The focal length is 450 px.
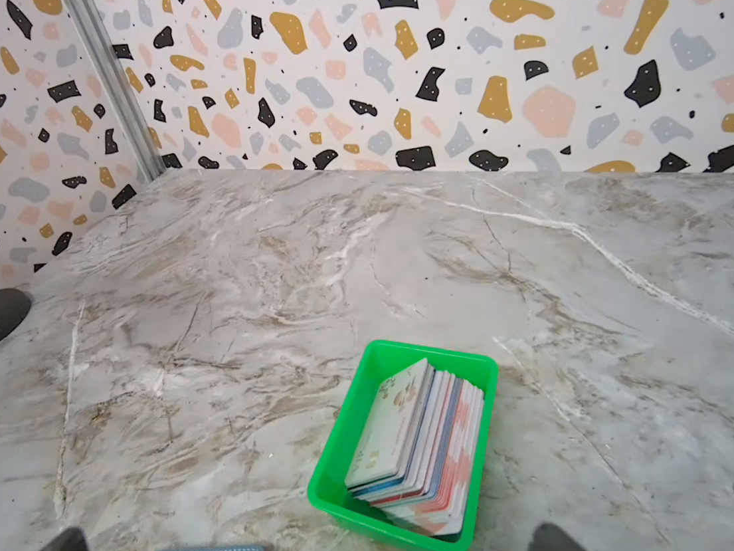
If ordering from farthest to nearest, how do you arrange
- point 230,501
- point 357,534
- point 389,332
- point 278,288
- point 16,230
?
point 16,230, point 278,288, point 389,332, point 230,501, point 357,534

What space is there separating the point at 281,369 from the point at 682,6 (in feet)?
1.664

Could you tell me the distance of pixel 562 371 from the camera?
1.179 ft

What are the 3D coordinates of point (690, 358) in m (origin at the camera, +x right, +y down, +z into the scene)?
(0.230, 0.057, 0.353)

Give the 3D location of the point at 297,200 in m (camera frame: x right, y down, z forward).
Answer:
(-0.104, -0.100, 0.641)

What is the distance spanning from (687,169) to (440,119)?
286 mm

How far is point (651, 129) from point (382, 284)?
351 mm

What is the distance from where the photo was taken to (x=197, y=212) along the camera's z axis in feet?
2.189

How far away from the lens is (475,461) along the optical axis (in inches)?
10.52

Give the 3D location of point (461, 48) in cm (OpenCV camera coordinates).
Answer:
(10.9, -25.5, 57.2)

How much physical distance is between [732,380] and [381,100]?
19.07 inches

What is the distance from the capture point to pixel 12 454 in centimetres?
36.5

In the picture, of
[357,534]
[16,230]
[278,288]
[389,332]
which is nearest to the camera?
[357,534]

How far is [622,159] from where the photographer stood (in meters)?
0.579

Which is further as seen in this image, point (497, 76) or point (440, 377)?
point (497, 76)

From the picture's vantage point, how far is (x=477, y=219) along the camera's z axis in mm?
532

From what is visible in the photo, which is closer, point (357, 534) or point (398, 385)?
point (357, 534)

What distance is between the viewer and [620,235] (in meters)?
0.470

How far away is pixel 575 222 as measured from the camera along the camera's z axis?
19.67 inches

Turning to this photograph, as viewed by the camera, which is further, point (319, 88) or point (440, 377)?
point (319, 88)

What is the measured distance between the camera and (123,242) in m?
0.641

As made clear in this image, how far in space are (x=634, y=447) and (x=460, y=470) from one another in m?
0.123

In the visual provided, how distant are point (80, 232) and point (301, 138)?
43.0 centimetres
